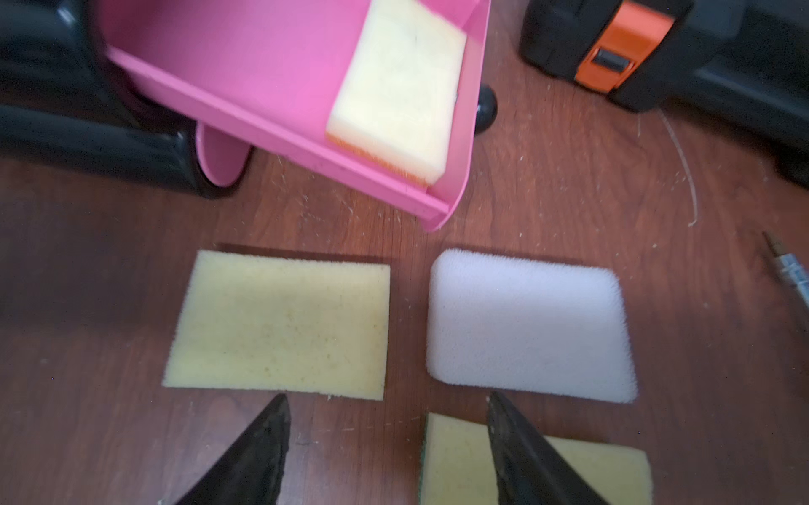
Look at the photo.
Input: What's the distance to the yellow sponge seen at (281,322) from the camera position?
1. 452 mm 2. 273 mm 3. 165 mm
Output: 3. 165 mm
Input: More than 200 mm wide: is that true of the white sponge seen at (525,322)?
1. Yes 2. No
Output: 2. No
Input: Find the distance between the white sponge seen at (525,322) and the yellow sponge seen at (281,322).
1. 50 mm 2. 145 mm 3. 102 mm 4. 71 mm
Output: 2. 145 mm
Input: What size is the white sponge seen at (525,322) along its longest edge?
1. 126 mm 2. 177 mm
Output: 1. 126 mm
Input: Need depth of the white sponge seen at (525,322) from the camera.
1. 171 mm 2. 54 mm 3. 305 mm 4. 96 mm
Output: 1. 171 mm
